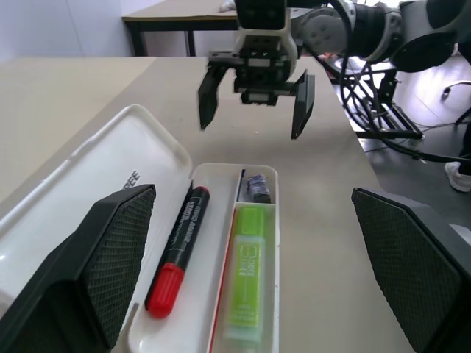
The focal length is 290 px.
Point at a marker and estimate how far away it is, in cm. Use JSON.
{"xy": [182, 239], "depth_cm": 24.0}
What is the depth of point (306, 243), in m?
0.248
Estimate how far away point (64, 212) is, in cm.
18.0
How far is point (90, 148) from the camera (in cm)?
20.9
